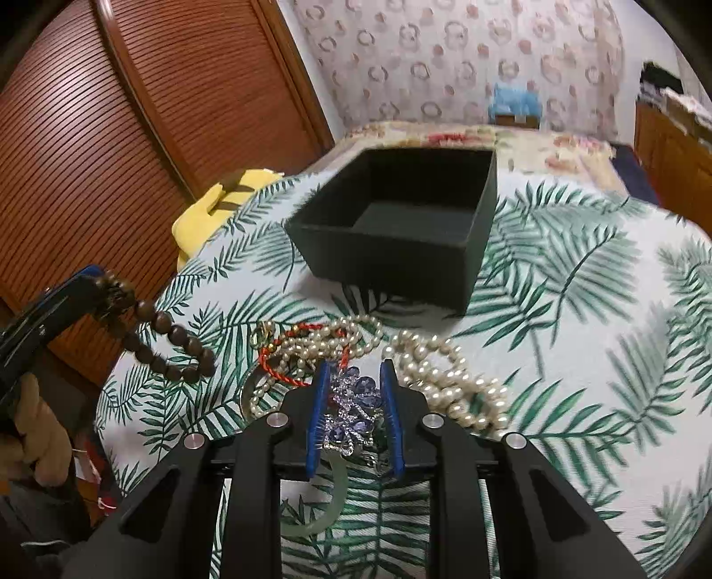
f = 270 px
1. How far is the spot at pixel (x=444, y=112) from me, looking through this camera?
The spot at pixel (x=444, y=112) sits about 1586 millimetres away.
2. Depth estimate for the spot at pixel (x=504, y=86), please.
About 1219 millimetres from the camera.
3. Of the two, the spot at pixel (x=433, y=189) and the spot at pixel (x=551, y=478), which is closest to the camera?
Going with the spot at pixel (x=551, y=478).
